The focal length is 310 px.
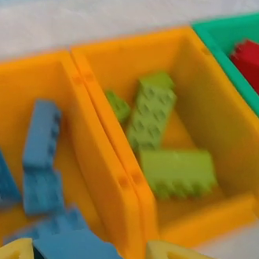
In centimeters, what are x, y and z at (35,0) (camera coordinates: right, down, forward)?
(-12.2, -16.8, 39.6)

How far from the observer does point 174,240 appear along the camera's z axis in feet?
0.739

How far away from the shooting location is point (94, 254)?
0.076 m

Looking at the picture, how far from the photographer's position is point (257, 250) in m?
0.282

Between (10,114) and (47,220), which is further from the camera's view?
(10,114)

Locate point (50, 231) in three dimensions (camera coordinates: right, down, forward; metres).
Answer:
(-0.060, 0.078, 0.225)

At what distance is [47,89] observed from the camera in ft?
0.859

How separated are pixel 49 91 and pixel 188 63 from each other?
131mm

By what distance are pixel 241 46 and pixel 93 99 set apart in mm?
186

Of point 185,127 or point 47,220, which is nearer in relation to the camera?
point 47,220

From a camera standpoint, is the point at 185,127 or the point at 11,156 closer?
the point at 11,156

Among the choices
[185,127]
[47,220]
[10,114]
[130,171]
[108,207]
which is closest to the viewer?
[130,171]

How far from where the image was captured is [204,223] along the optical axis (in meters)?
0.235

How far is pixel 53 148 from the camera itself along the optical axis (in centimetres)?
25.5

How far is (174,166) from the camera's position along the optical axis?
265 mm

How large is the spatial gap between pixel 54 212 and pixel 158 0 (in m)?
0.329

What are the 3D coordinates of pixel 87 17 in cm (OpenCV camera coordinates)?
(-5.3, -14.1, 39.0)

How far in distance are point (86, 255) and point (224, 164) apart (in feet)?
0.769

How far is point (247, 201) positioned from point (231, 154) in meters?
0.042

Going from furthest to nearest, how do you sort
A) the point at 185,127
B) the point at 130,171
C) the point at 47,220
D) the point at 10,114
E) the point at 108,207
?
1. the point at 185,127
2. the point at 10,114
3. the point at 47,220
4. the point at 108,207
5. the point at 130,171

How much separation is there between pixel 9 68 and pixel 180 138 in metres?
0.179

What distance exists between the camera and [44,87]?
0.850 ft

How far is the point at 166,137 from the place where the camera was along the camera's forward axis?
31.8 cm
